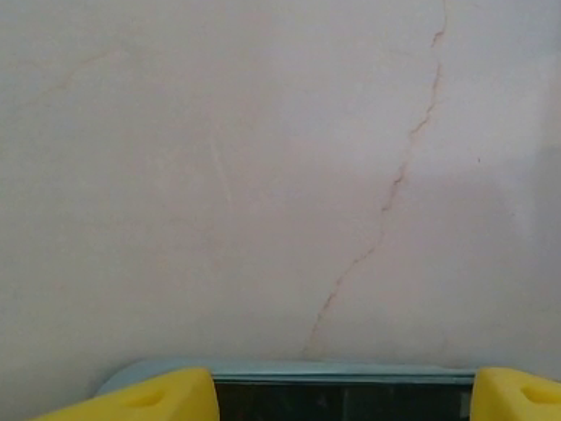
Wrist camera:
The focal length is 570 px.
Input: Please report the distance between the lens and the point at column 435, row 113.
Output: Looks like 17.8 centimeters.
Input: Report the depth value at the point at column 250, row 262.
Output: Roughly 12.7 centimeters from the viewpoint.
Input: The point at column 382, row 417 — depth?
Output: Approximately 13.5 centimeters.
